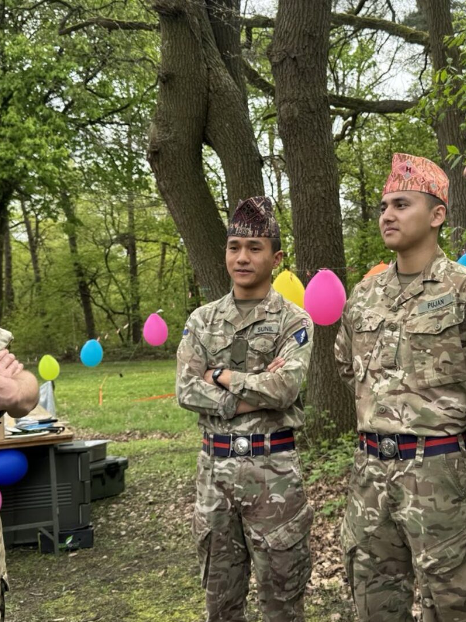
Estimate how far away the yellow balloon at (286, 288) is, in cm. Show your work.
Endpoints: (274, 279), (303, 305)
Physical size ≈ 31.9 cm
Size in the image = √((303 − 274)² + (305 − 279)²) = 39 px
Focal length ≈ 730 px
Depth = focal length × physical size / size in the image = 730 × 31.9 / 39 = 597.1 cm
